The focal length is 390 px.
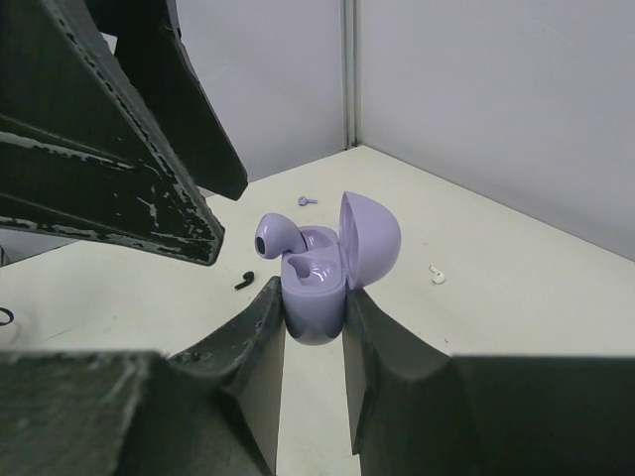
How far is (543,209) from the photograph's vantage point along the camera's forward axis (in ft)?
1.97

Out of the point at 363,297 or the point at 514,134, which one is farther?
the point at 514,134

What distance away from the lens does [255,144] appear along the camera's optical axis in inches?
31.99

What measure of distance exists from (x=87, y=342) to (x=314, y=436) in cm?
28.5

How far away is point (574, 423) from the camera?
31 mm

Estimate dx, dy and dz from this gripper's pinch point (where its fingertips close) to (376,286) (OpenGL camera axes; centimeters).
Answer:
(7.4, -3.9, -33.6)

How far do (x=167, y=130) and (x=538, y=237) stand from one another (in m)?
0.53

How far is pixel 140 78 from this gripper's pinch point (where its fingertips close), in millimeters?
127

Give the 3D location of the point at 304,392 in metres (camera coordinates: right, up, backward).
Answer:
(-0.014, -0.145, -0.369)

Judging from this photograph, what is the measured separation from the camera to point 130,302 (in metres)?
0.49

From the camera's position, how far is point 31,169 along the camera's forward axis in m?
0.10

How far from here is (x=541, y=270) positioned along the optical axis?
49.2cm

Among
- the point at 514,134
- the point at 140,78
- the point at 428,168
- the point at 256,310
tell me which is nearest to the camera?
the point at 256,310

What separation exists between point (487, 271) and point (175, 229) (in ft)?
1.52

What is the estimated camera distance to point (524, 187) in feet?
2.01

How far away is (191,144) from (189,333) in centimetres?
30.3

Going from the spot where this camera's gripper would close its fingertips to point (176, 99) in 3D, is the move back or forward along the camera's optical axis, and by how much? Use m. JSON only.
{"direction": "forward", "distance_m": 0.035}

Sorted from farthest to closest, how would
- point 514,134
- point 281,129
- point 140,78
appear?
point 281,129 → point 514,134 → point 140,78

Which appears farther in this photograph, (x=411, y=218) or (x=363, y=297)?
(x=411, y=218)

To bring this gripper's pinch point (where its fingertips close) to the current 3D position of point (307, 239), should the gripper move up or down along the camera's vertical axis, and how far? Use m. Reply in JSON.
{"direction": "up", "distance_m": 0.018}

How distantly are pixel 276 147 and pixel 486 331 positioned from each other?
1.939ft

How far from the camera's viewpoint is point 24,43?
8.8 centimetres

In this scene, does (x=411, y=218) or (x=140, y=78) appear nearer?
(x=140, y=78)

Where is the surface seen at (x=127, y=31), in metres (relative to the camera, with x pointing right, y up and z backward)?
(-0.086, 0.094, -0.171)

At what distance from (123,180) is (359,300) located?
0.08m

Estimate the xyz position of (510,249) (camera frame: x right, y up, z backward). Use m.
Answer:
(0.264, -0.012, -0.530)

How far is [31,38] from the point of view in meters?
0.09
